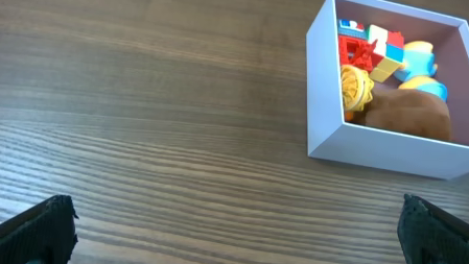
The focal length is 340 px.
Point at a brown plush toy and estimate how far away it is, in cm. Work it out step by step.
Position in the image: (408, 112)
Endpoints: (368, 103), (449, 119)
Span in pixels = √((449 - 368)² + (119 - 103)²) = 83 px
Actual span ≈ 8.5 cm
Depth = focal length · actual span / span in pixels = 340 · 8.5 / 83 = 34.8 cm
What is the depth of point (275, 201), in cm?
36.3
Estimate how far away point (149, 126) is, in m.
0.378
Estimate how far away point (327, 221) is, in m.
0.365
